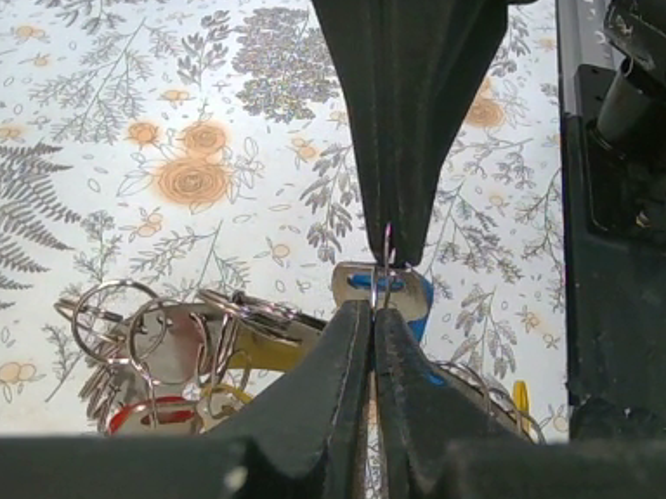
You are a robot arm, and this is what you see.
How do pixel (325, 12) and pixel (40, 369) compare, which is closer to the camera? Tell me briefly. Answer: Weighing pixel (325, 12) against pixel (40, 369) for camera distance, the nearer is pixel (325, 12).
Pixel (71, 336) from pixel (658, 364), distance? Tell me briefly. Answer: Pixel (71, 336) and pixel (658, 364) are 31.0 cm apart.
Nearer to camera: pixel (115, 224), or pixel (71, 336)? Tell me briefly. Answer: Comparing pixel (115, 224) with pixel (71, 336), the nearer to the camera is pixel (71, 336).
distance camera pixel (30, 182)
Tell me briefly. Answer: The range from the camera to pixel (30, 182) is 41.0 cm.
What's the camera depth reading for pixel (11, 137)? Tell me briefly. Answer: The distance between the lens and pixel (11, 137) is 43.3 cm.
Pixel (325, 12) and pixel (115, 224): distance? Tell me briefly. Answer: The vector from pixel (325, 12) to pixel (115, 224) has a length of 28.1 cm.
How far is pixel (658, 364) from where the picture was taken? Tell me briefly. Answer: The camera sees pixel (658, 364) at a depth of 36.7 cm.
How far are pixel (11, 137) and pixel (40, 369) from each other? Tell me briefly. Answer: The real-world distance between pixel (11, 137) and pixel (40, 369) is approximately 17.5 cm.
